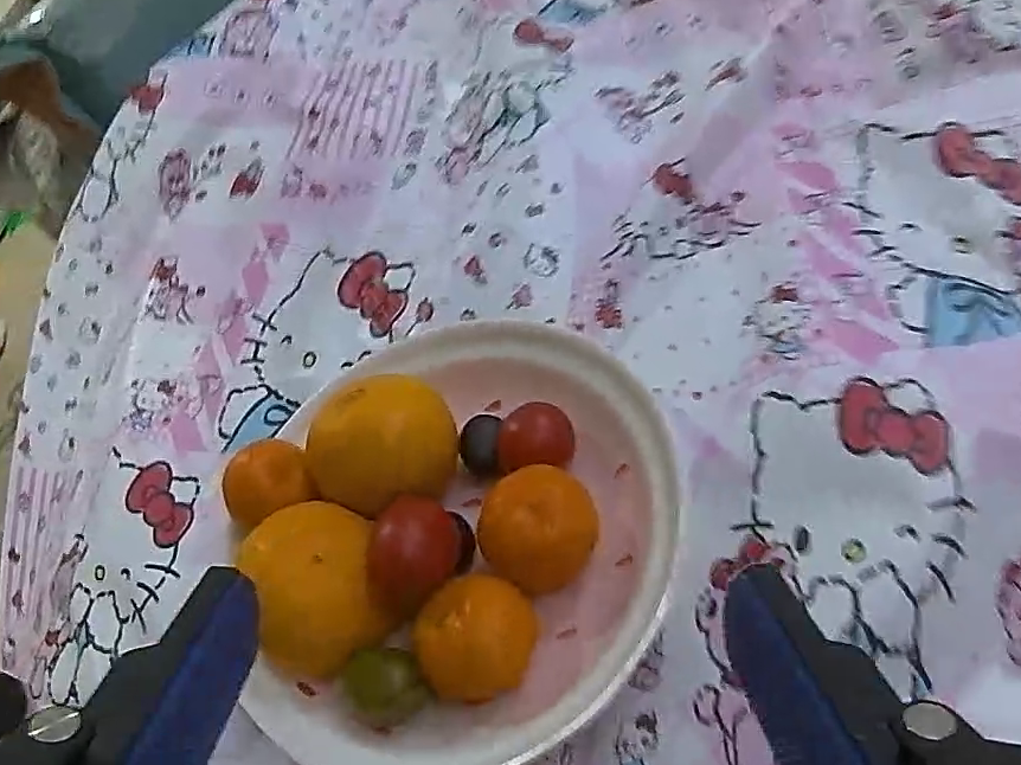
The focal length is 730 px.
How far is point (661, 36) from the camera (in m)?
0.423
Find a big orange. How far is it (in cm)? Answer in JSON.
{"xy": [306, 560], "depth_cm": 24.7}
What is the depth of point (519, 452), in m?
0.277
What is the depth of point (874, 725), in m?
0.071
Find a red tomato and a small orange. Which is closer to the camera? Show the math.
Red tomato: at (535, 432), depth ≈ 27.7 cm
Small orange: at (476, 630), depth ≈ 23.0 cm
Comparison: 23.0 < 27.7
Closer: small orange
